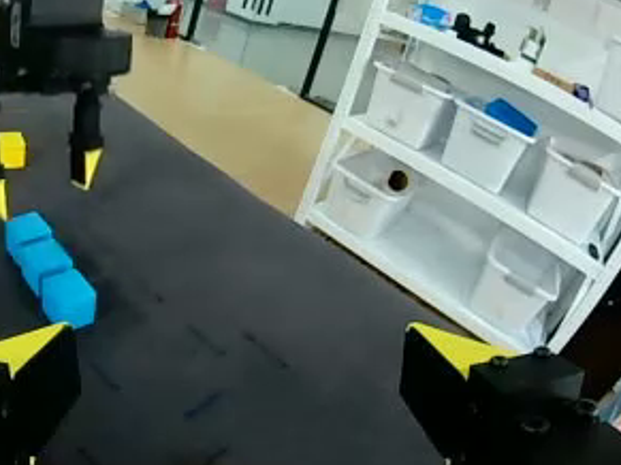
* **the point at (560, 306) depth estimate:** 158 centimetres.
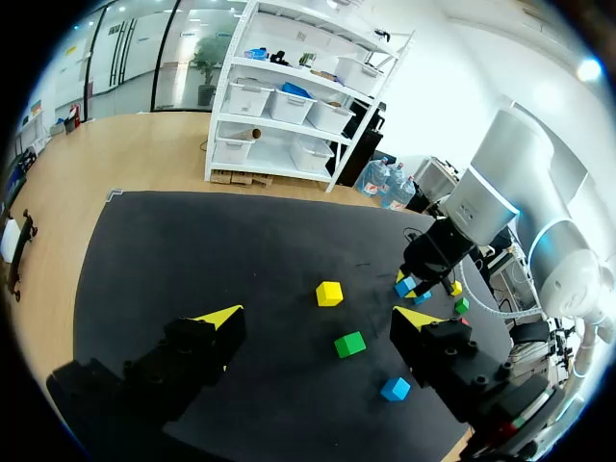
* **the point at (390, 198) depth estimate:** 210 centimetres.
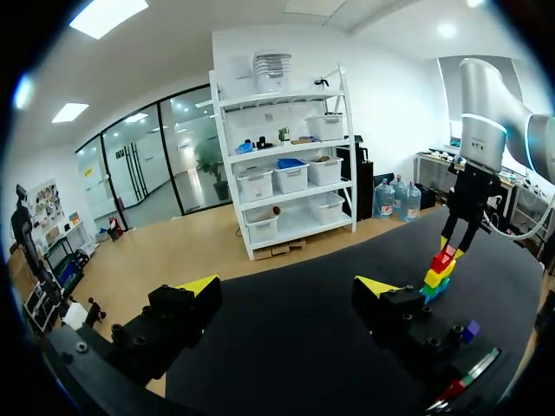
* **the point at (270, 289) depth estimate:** 43 centimetres.
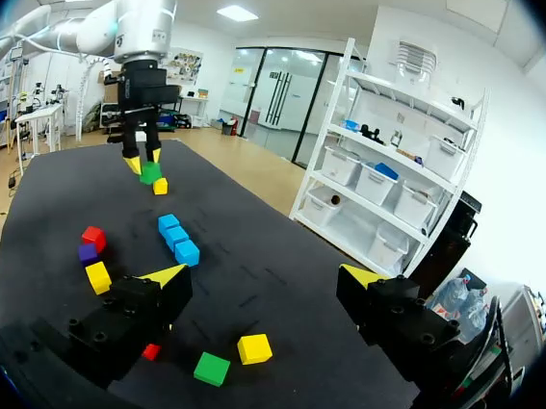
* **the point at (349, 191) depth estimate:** 144 centimetres.
